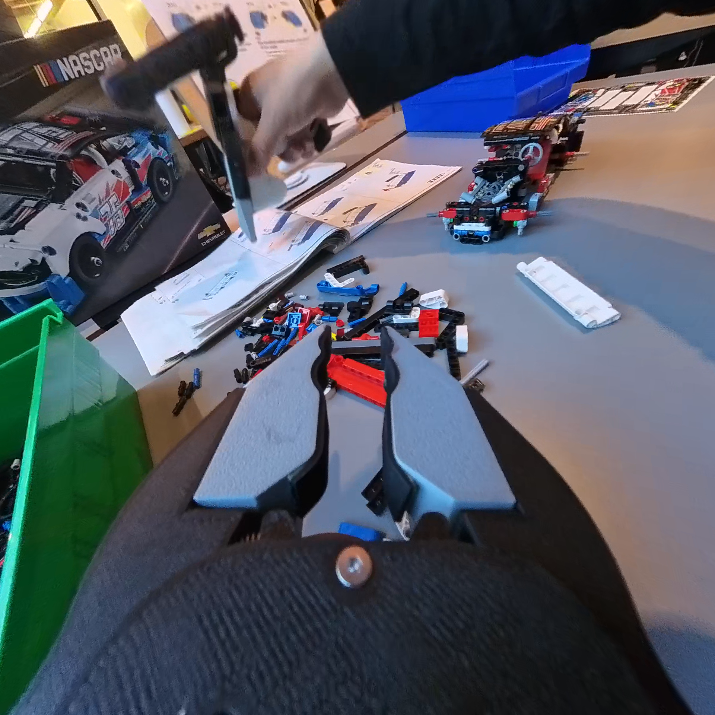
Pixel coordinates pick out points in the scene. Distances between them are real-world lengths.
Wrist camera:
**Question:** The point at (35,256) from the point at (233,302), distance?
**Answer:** Straight line: 27.9 cm.

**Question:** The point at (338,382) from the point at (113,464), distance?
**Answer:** Straight line: 14.9 cm.

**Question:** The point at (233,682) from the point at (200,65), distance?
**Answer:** Straight line: 39.3 cm.

